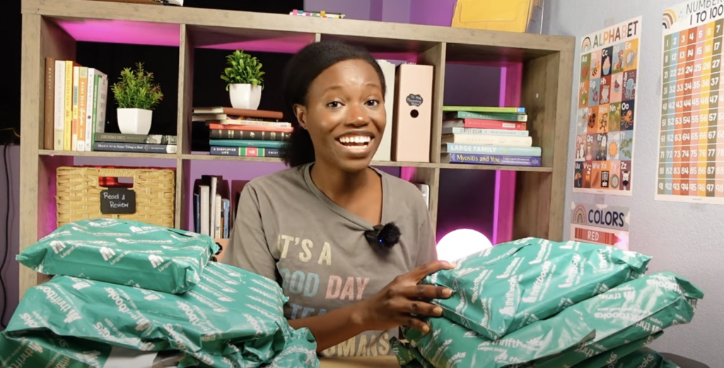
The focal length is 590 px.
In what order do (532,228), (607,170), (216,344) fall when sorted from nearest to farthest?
(216,344) < (607,170) < (532,228)

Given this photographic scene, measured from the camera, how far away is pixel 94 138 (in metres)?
2.00

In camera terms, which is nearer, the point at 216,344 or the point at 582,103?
the point at 216,344

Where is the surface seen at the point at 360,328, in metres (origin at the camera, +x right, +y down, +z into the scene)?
(0.00, 0.25, 1.01)

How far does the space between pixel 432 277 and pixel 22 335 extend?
49 cm

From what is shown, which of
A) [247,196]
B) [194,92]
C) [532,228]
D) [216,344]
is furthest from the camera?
[194,92]

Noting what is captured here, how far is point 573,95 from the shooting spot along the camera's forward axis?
7.05 feet

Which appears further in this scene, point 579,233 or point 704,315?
point 579,233

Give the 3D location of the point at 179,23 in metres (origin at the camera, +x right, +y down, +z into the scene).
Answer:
(-0.61, -0.54, 1.98)

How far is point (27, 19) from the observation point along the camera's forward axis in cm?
189

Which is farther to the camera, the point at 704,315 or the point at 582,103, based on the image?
the point at 582,103

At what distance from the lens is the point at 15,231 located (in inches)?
122

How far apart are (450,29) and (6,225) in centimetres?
250

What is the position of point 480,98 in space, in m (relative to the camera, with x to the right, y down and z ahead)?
(0.55, -0.40, 2.72)

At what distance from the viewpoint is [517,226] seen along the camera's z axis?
8.06ft

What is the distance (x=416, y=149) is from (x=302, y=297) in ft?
3.41

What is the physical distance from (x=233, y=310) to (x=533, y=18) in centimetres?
199

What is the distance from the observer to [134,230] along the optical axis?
0.76 meters

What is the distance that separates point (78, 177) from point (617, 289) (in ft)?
5.92

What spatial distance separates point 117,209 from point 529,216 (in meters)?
1.53

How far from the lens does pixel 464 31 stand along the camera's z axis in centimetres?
212

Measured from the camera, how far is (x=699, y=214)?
1.46 metres

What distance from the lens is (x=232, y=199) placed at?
2.16 metres
